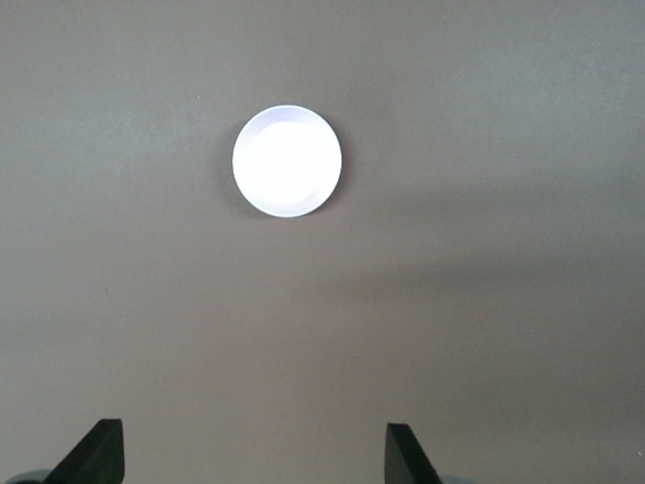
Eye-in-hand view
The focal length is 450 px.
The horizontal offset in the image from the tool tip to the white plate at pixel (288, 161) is 16 mm right.
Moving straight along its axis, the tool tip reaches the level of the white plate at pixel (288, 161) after 375 mm.
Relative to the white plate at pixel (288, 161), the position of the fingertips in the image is lower.
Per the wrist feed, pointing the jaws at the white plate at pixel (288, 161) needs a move up.
